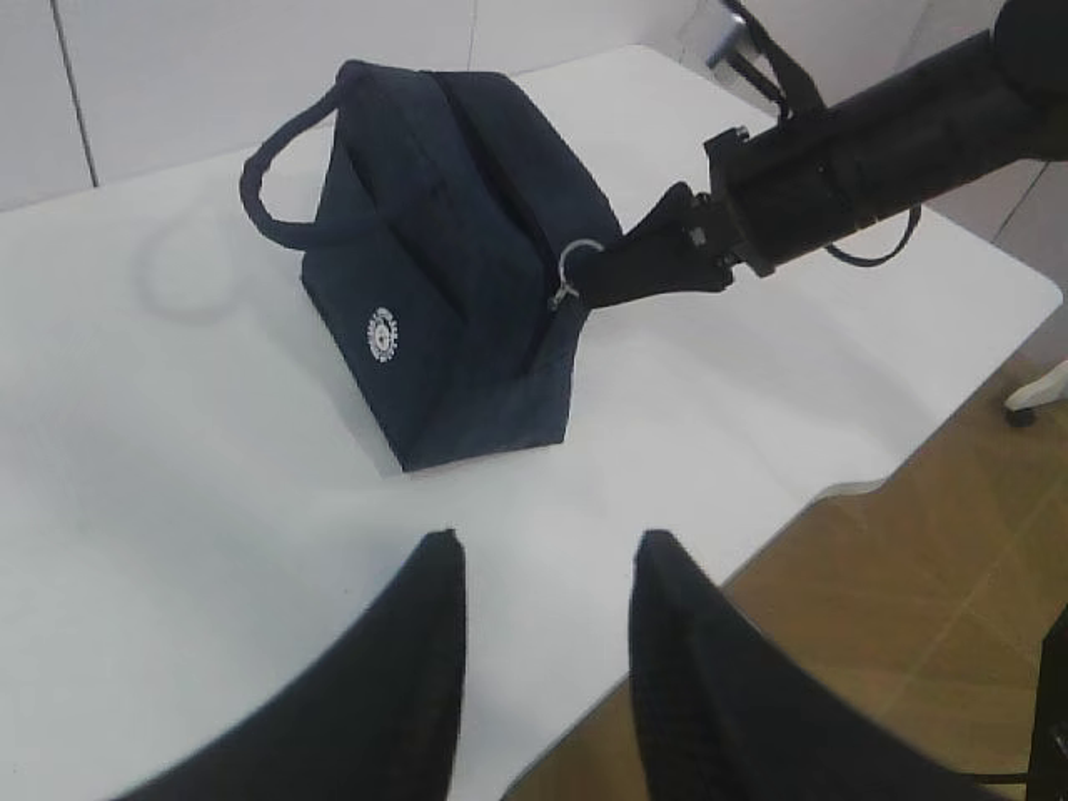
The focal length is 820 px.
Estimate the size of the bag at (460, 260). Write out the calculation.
Actual size: about 25.9 cm
Opposite edges: (342, 67), (563, 429)
Size in the image = sqrt((563 - 342)^2 + (429 - 67)^2) = 424 px
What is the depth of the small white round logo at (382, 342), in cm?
51.6
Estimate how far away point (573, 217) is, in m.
0.45
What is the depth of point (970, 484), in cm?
161.6
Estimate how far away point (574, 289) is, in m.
0.46
